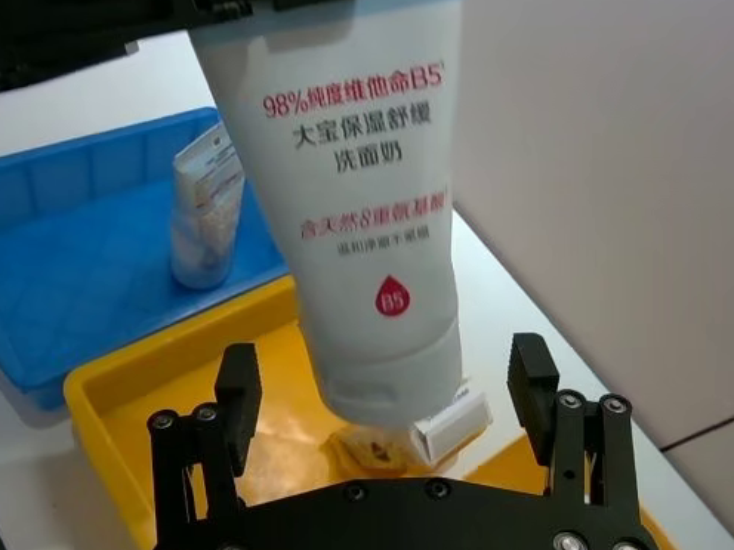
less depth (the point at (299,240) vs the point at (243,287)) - the point at (299,240)
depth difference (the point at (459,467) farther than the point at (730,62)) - 7.9 cm
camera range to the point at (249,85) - 12.7 cm
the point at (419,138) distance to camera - 13.9 cm
